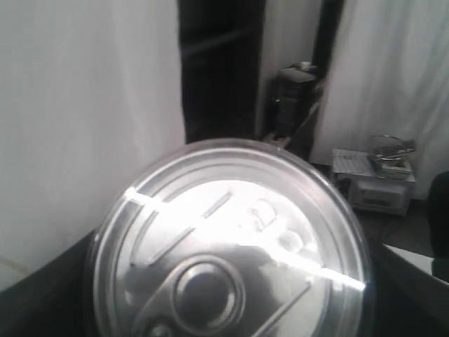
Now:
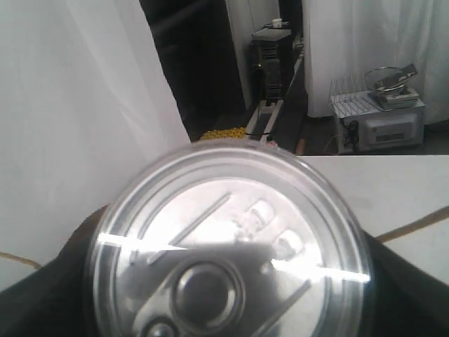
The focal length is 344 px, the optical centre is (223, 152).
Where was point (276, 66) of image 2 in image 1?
[293, 105]
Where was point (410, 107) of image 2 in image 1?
[401, 179]
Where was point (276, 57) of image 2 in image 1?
[294, 98]
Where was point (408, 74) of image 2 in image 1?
[407, 149]
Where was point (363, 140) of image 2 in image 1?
[351, 197]
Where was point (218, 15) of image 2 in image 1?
[251, 46]
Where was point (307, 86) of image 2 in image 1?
[315, 132]
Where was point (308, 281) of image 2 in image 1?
moved
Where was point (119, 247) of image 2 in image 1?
moved
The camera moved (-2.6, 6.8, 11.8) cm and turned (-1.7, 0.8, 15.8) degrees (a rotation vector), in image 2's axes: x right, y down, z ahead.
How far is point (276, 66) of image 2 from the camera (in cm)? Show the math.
Same point in image 1: (293, 105)
Lens distortion: small
With the camera's turn undone = (293, 105) rotated by (1.7, -0.8, -15.8) degrees = (272, 78)
Parallax in y = 78 - 66 = 12 px
Pixels from centre = 78 - 152 = -74 px
Depth = (focal length * move down - pixels from centre * move ahead) / parallax = (344 * 6.8 - (-74) * 11.8) / 12 = (2339.2 - (-873.2)) / 12 = 3212.4 / 12 = 267.7 cm
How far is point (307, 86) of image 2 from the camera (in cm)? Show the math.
Same point in image 1: (315, 132)
Lens distortion: small
With the camera's turn undone = (315, 132) rotated by (1.7, -0.8, -15.8) degrees = (300, 98)
Parallax in y = 98 - 86 = 12 px
Pixels from centre = 98 - 152 = -54 px
Depth = (focal length * move down - pixels from centre * move ahead) / parallax = (344 * 6.8 - (-54) * 11.8) / 12 = (2339.2 - (-637.2)) / 12 = 2976.4 / 12 = 248.0 cm
